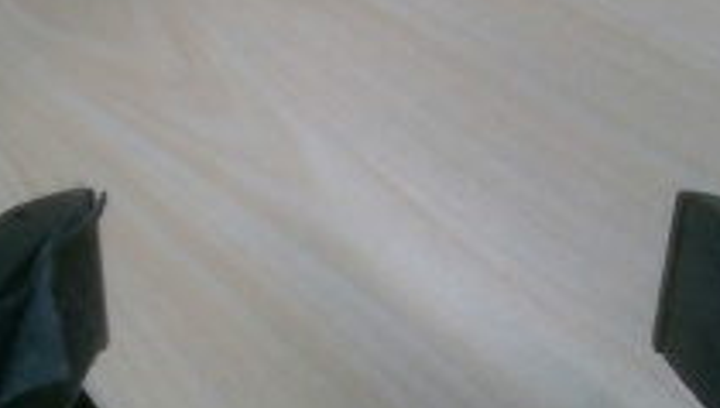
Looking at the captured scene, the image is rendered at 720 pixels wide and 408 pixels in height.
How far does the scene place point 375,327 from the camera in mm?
144

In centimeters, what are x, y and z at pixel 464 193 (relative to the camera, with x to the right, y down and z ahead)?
(2.1, -0.2, 15.5)

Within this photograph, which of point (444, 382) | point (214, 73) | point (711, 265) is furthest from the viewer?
point (214, 73)

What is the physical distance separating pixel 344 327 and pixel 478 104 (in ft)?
0.191

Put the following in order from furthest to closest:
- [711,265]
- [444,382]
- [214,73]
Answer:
[214,73]
[444,382]
[711,265]

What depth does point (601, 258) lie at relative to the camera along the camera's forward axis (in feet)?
0.467

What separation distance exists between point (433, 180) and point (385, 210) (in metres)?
0.012

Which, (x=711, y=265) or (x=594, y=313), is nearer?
(x=711, y=265)

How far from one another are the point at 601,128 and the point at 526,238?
3.0 cm

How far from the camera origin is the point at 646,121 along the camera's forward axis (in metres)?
0.155

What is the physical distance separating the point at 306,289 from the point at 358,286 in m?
0.011

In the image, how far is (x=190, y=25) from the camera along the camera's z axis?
197 mm

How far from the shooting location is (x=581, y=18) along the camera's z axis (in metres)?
0.173

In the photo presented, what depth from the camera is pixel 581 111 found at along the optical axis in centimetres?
16.0

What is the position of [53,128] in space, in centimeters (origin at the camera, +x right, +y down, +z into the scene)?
(-8.0, -2.0, 18.7)

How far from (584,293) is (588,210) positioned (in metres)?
0.017

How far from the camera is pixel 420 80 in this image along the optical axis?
0.173 meters

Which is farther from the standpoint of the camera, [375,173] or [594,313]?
[375,173]

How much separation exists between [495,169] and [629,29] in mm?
46

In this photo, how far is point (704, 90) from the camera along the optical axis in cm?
15.6

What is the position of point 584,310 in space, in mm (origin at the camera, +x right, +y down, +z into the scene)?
(40, 19, 138)

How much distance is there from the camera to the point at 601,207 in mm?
148

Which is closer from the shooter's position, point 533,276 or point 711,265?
point 711,265
